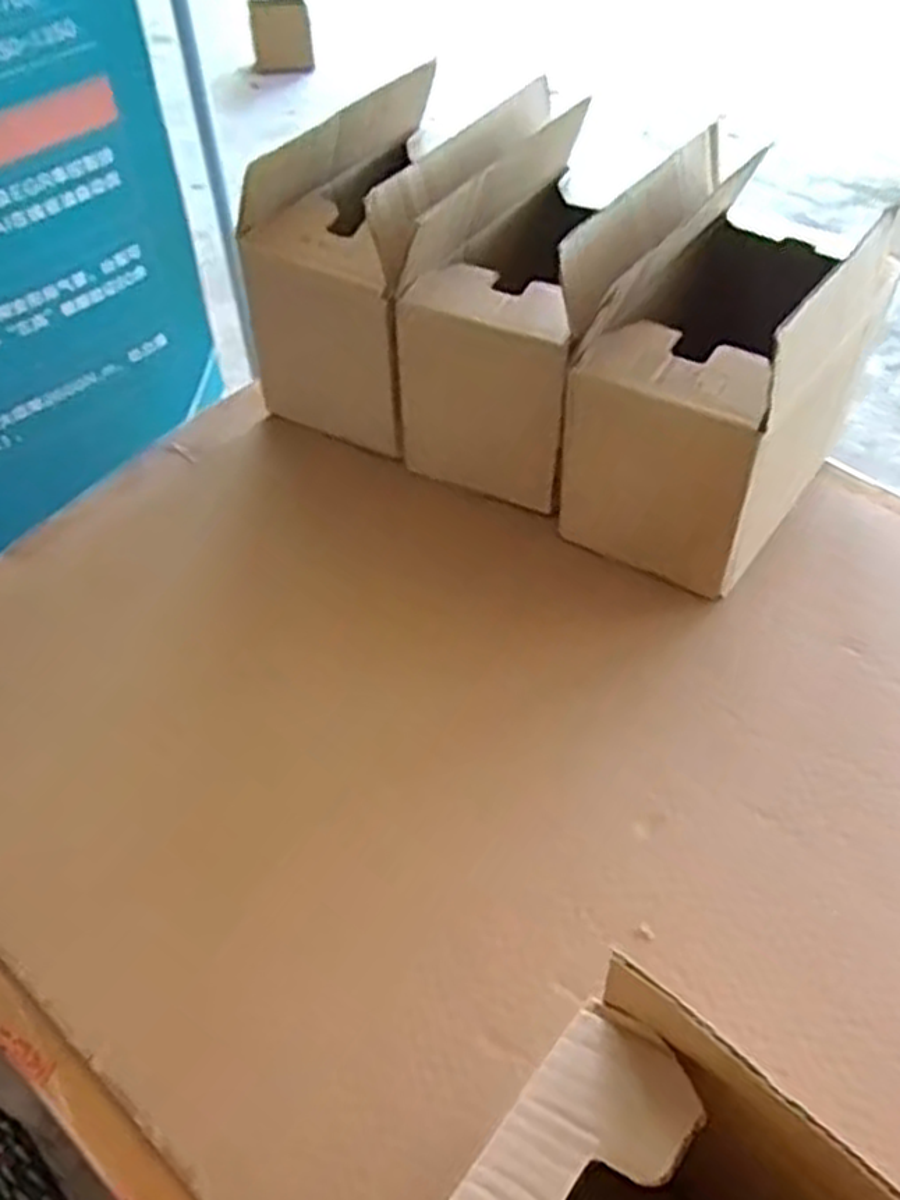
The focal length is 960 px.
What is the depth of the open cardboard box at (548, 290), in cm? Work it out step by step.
Opposite edges: (587, 102), (404, 463)
Physical size: about 31.0 cm
Apparent size = sqrt((587 - 404)^2 + (463 - 102)^2) = 405 px
Distance = focal length * physical size / apparent size = 960 * 31.0 / 405 = 73.5 cm
